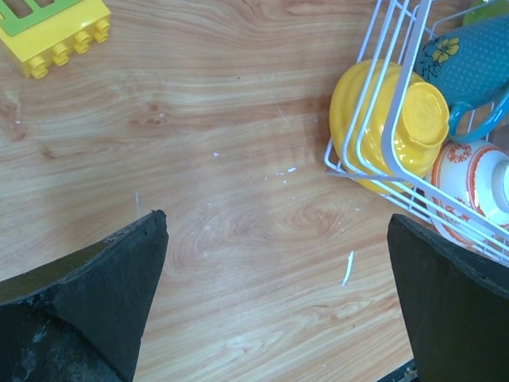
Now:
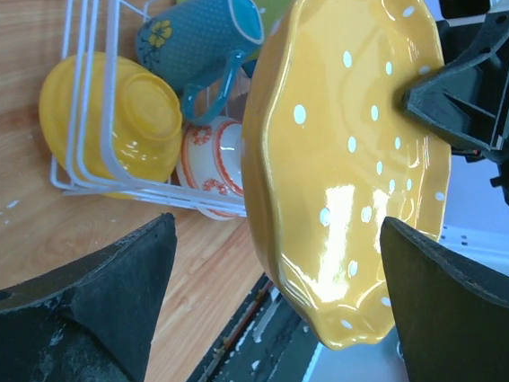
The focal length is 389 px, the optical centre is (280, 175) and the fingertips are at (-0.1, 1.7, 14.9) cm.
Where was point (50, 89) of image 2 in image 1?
[343, 85]
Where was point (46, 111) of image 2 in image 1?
[336, 102]
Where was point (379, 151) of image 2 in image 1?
out of view
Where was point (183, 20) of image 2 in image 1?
[474, 39]
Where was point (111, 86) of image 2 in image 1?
[402, 90]
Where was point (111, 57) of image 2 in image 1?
[408, 65]
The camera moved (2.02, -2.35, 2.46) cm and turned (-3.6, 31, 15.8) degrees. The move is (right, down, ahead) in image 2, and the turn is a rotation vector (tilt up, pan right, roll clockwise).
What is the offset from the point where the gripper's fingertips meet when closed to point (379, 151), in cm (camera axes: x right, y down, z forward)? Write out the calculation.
In image 1: out of view, so can't triangulate
Depth ≈ 22.1 cm
Right of the camera = (x - centre x) × depth / focal length = (379 - 280) × 22.1 / 389 = 5.6 cm
Down from the camera = (y - centre y) × depth / focal length = (151 - 175) × 22.1 / 389 = -1.4 cm
Offset = (right, down, depth) - fingertips = (5.6, -1.4, 22.1) - (-0.1, 1.7, 14.9) = (5.7, -3.1, 7.2) cm
Is that point where the fingertips would close? no
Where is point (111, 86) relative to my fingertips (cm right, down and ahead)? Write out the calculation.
In image 1: (402, 90)
Lens distortion: small
With the camera's turn undone = (402, 90) rotated by (3.6, -31, -15.8) degrees = (157, 63)
Disparity in x = 157 - 111 = 46 px
Pixels from centre = 157 - 280 = -123 px
Depth = (focal length × move right - pixels from centre × move ahead) / disparity = (389 × 2.02 - (-123) × 2.46) / 46 = (785.78 - (-302.58)) / 46 = 1088.36 / 46 = 23.7 cm
Right of the camera = (x - centre x) × depth / focal length = (111 - 280) × 23.7 / 389 = -10.3 cm
Down from the camera = (y - centre y) × depth / focal length = (86 - 175) × 23.7 / 389 = -5.4 cm
Offset = (right, down, depth) - fingertips = (-10.3, -5.4, 23.7) - (-0.1, 1.7, 14.9) = (-10.2, -7.1, 8.8) cm
Is that point where the fingertips would close? no
